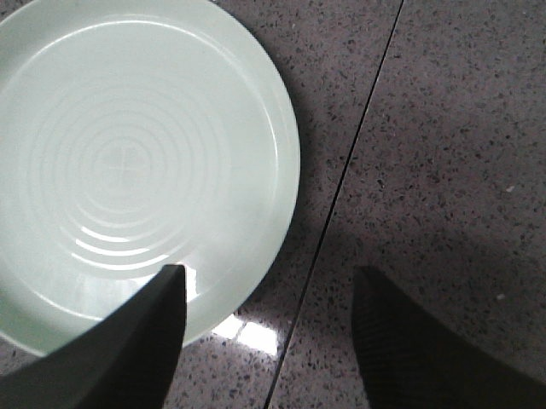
Depth reading at the pale green plate at (x=129, y=170)? Answer in a sentence.
Answer:
Relative to the camera, the pale green plate at (x=129, y=170) sits at a depth of 23 cm.
What's the depth of pixel (x=363, y=280) in this frame? Answer in a sentence.
Answer:
Relative to the camera, pixel (x=363, y=280) sits at a depth of 11 cm.
How far are pixel (x=422, y=393) and the pale green plate at (x=129, y=170) from each other? Answer in a sentence.
Answer:
Measured point to point, pixel (x=422, y=393) and the pale green plate at (x=129, y=170) are 19 cm apart.
